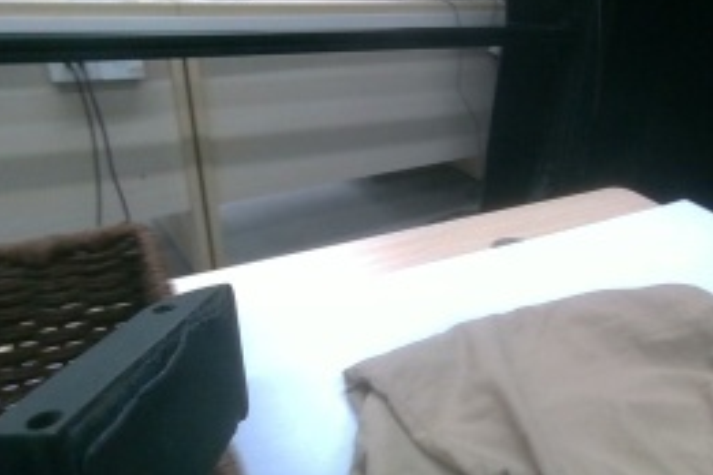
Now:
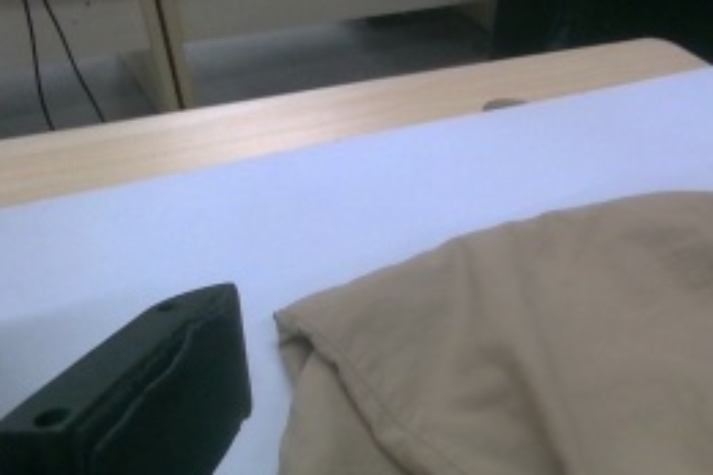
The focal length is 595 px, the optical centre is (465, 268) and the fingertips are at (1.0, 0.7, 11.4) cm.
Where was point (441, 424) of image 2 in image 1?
[452, 429]
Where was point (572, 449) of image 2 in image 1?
[535, 438]
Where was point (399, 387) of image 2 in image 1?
[425, 409]
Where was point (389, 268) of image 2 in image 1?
[415, 343]
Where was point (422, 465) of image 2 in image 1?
[441, 448]
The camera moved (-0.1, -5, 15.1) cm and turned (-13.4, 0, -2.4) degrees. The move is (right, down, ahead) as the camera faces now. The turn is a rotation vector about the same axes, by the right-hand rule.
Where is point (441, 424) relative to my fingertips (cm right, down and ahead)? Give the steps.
Match in image 1: (452, 429)
Lens distortion: small
Corrected for the turn = (452, 429) rotated by (13.4, 0, 2.4) degrees = (449, 285)
Parallax in y = 285 - 424 = -139 px
Pixels from centre = 285 - 268 = 17 px
Depth = (focal length * move down - pixels from centre * move ahead) / parallax = (595 * (-5) - 17 * 15.1) / (-139) = (-2975 - 256.7) / (-139) = -3231.7 / (-139) = 23.2 cm
Right of the camera = (x - centre x) * depth / focal length = (441 - 465) * 23.2 / 595 = -0.9 cm
Down from the camera = (y - centre y) * depth / focal length = (424 - 268) * 23.2 / 595 = 6.1 cm
Offset = (right, down, depth) - fingertips = (-0.9, 6.1, 23.2) - (1.0, 0.7, 11.4) = (-1.9, 5.4, 11.8) cm
Is that point where the fingertips would close? no
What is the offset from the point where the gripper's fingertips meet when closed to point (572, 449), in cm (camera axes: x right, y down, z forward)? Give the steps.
Match in image 1: (535, 438)
Lens distortion: small
Corrected for the turn = (535, 438) rotated by (13.4, 0, 2.4) degrees = (528, 297)
Parallax in y = 297 - 449 = -152 px
Pixels from centre = 297 - 268 = 29 px
Depth = (focal length * move down - pixels from centre * move ahead) / parallax = (595 * (-5) - 29 * 15.1) / (-152) = (-2975 - 437.9) / (-152) = -3412.9 / (-152) = 22.5 cm
Right of the camera = (x - centre x) * depth / focal length = (572 - 465) * 22.5 / 595 = 4.0 cm
Down from the camera = (y - centre y) * depth / focal length = (449 - 268) * 22.5 / 595 = 6.8 cm
Offset = (right, down, depth) - fingertips = (4.0, 6.8, 22.5) - (1.0, 0.7, 11.4) = (3.0, 6.1, 11.1) cm
Is that point where the fingertips would close? no
